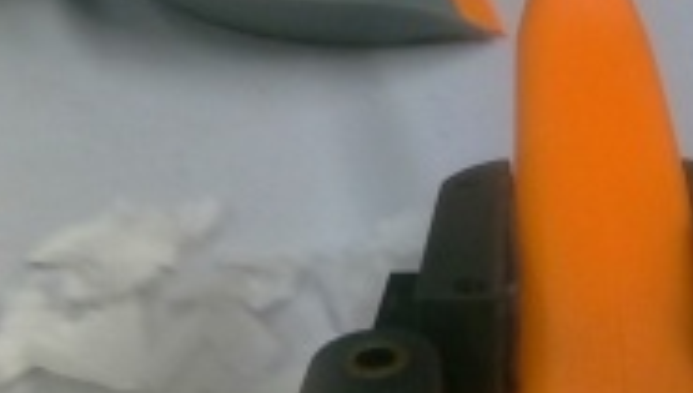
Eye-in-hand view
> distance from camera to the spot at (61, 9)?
roughly 0.328 m
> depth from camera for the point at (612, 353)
roughly 0.078 m
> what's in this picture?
a close-up of a pale surface with some crumpled white material, a grey object with an orange tip at the top, and a bright orange finger-like part next to a black mount on the right.
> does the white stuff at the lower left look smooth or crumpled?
crumpled and wrinkly
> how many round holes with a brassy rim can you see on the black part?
just one
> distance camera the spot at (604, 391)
roughly 0.076 m
